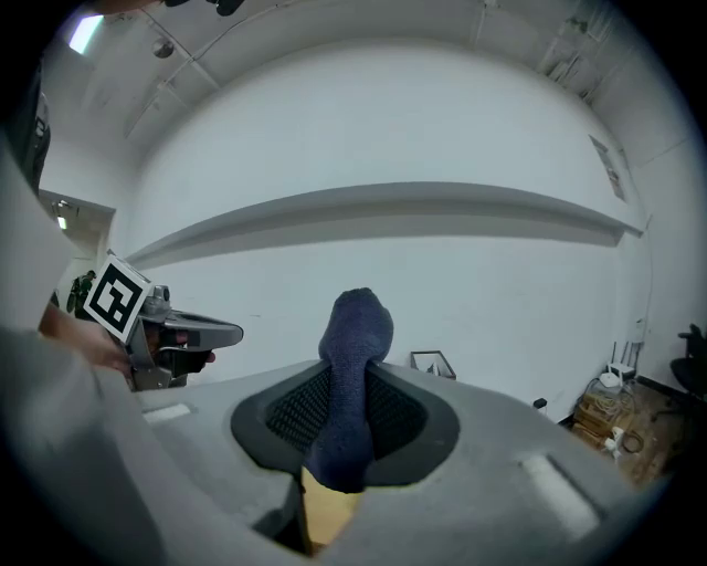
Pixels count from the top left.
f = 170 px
How far does the camera sit from point (x=464, y=377)? Answer: 60.6 centimeters
Tell me the distance between the camera and point (x=468, y=322). Answer: 61.3 centimeters
Is point (x=400, y=311) nearer than 140 centimeters to the camera or not? Return a boolean. Answer: True
